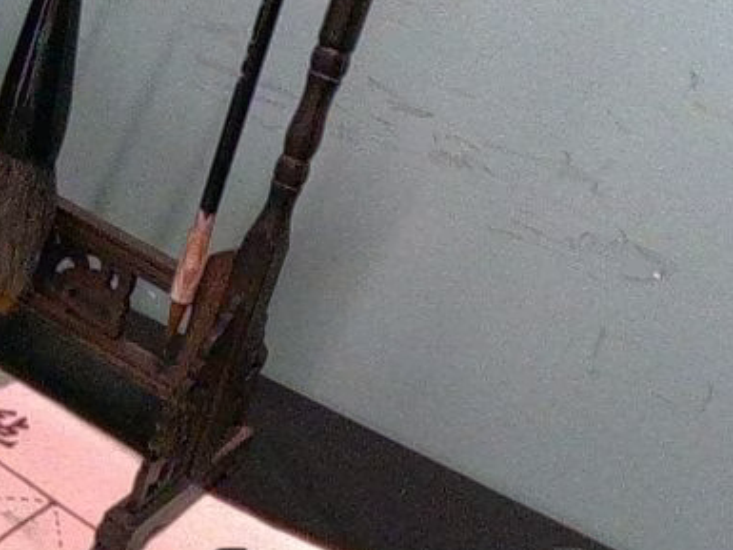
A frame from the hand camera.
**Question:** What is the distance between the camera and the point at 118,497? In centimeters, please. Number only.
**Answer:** 31.9

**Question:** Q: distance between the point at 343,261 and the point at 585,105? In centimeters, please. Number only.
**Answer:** 14.9

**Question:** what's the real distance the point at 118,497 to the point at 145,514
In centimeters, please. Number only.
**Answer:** 3.2

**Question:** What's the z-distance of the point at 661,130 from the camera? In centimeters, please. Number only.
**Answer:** 36.3

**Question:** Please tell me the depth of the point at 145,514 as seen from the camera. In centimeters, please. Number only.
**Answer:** 29.3

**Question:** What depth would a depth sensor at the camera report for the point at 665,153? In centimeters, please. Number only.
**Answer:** 36.5

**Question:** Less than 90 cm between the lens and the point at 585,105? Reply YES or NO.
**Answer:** YES

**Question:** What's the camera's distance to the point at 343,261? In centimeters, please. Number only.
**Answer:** 42.1

